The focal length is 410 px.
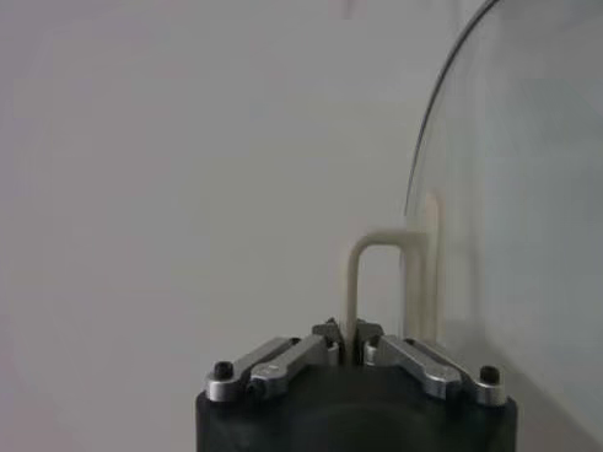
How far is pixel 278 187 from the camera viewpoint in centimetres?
49.5

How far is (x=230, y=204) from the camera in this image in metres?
0.502

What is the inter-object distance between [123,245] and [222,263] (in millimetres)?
128

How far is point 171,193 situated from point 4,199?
0.709 ft

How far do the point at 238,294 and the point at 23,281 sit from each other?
0.273m

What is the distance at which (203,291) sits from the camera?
50.2 cm

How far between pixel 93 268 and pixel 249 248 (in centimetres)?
19.8

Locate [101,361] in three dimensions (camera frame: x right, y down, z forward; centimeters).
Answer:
(-24.6, 16.8, 51.3)

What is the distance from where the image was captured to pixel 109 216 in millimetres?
519

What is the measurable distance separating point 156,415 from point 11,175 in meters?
0.354

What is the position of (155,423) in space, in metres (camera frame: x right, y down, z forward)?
(-0.179, 0.242, 0.505)

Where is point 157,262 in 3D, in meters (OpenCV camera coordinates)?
(-0.176, 0.045, 0.510)

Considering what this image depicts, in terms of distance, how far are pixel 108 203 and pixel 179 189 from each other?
0.092 meters

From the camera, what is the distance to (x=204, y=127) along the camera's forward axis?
20.05 inches

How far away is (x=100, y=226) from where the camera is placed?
1.705 ft

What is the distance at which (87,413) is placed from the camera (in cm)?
51.3

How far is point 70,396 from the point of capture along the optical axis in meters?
0.515

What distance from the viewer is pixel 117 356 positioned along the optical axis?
511mm
